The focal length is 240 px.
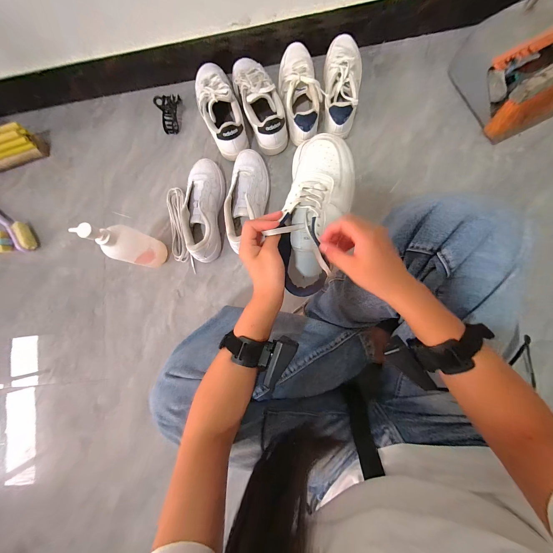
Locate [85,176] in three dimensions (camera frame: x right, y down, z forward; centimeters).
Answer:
(-56.0, -29.2, 69.1)

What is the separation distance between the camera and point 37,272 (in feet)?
2.204

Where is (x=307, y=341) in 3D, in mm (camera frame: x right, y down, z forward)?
(55, 116, 419)

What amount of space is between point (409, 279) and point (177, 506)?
355 millimetres

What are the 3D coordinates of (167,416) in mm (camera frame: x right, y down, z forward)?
(-157, 200, 338)

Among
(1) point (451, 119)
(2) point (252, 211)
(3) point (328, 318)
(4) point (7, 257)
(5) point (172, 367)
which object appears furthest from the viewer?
(4) point (7, 257)

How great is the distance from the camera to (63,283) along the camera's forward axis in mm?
672

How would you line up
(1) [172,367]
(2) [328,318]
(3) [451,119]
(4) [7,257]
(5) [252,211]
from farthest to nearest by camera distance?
(4) [7,257] > (3) [451,119] > (5) [252,211] > (2) [328,318] > (1) [172,367]

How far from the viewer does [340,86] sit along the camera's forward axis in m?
0.543

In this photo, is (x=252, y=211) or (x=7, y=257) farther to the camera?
(x=7, y=257)

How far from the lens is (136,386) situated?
1.907 feet

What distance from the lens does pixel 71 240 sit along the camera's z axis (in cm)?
66.6

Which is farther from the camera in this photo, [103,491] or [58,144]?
[58,144]

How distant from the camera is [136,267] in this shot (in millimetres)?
634

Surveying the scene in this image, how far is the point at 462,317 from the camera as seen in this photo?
12.65 inches

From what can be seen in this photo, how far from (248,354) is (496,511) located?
0.327 meters

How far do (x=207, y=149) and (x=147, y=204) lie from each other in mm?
224

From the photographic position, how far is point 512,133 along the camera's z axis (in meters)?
0.555

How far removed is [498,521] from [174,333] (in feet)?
2.017

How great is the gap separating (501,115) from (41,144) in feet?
3.896

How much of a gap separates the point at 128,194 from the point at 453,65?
90.5 cm

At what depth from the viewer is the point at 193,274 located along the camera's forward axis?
610 millimetres

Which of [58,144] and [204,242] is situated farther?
[58,144]
